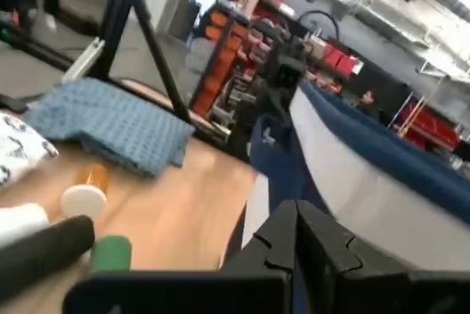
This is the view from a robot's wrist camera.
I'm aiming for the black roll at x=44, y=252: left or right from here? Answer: Left
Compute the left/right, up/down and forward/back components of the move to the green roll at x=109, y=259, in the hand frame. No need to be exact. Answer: 15 cm left, then 12 cm down, then 12 cm forward
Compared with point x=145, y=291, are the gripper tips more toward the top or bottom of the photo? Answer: Top
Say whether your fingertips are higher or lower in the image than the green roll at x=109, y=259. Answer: Higher
